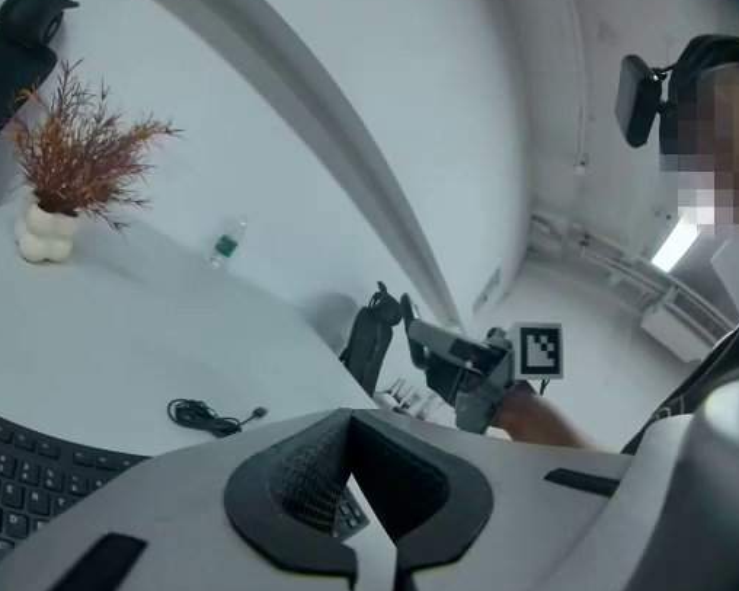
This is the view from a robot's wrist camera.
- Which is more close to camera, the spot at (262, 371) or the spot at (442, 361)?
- The spot at (442, 361).
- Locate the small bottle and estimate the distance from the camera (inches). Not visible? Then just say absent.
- (226, 243), 25.6 inches
